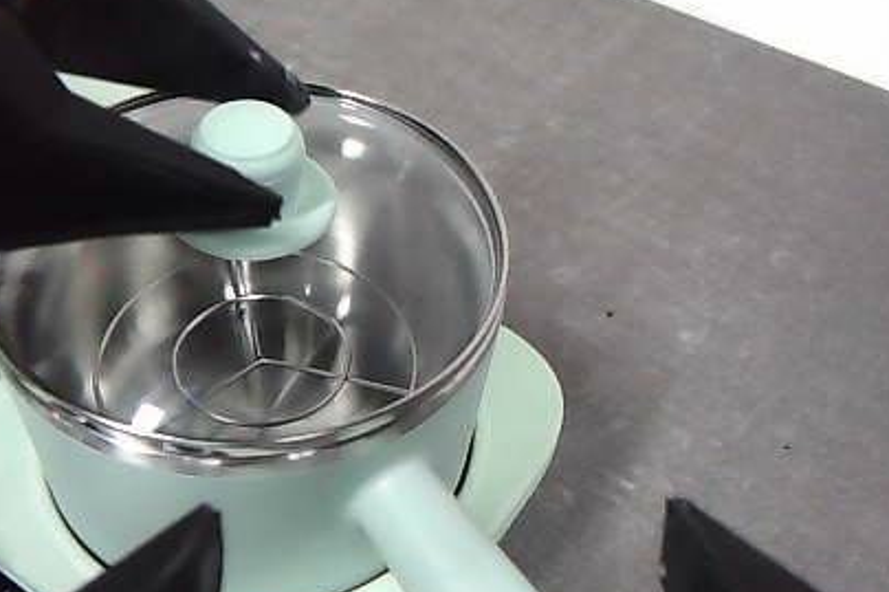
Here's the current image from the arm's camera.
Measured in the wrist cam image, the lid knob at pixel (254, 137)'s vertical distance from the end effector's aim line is 16mm up.
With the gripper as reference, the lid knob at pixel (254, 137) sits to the left.
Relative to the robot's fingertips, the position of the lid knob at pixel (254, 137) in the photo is higher.
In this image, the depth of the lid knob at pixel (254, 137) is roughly 267mm.
